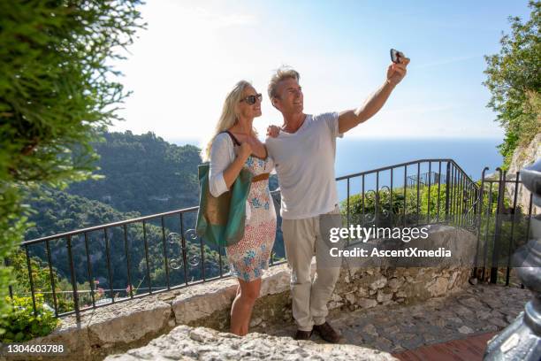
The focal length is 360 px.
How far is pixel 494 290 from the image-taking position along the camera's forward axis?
14.6 feet

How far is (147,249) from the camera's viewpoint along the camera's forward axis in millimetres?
3549

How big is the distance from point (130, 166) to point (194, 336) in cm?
5365

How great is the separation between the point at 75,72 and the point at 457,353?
3646mm

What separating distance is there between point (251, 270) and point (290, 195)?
0.67m

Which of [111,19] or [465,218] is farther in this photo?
[465,218]

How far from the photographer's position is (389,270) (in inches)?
160

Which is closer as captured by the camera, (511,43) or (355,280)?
(355,280)

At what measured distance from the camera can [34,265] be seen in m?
13.2

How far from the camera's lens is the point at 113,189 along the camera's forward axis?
157 feet

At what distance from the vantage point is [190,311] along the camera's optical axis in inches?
130

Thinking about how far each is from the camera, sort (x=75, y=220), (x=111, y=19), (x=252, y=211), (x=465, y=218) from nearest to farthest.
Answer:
(x=111, y=19)
(x=252, y=211)
(x=465, y=218)
(x=75, y=220)

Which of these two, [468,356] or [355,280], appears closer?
[468,356]

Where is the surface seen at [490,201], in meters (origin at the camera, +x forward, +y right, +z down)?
(4.61, 2.82, 0.27)

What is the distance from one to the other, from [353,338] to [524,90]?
16.6 meters

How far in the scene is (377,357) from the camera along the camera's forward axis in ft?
4.73

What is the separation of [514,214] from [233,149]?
4.02m

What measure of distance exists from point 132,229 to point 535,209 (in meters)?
34.7

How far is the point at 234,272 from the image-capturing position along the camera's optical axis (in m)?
2.74

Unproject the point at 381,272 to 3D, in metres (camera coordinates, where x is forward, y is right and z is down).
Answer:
(4.03, 1.24, 1.04)

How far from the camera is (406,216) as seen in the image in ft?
15.1

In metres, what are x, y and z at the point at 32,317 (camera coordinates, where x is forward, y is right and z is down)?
(2.90, -1.92, 1.10)

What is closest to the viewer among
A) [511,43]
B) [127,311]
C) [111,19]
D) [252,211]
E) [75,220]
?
[111,19]
